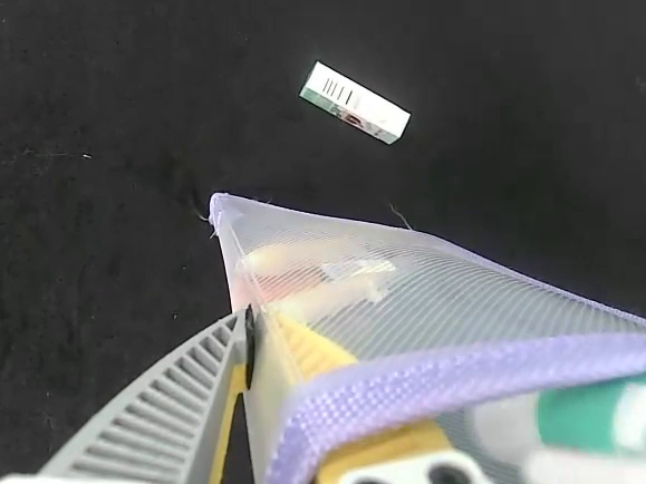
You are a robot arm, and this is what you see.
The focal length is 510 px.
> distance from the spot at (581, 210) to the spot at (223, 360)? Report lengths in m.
0.280m
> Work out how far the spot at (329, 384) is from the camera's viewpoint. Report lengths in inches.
3.6in
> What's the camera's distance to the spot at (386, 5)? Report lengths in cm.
28.9cm
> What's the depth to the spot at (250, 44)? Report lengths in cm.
27.1cm
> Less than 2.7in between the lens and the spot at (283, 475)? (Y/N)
N
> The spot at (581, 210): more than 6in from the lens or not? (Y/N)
Y
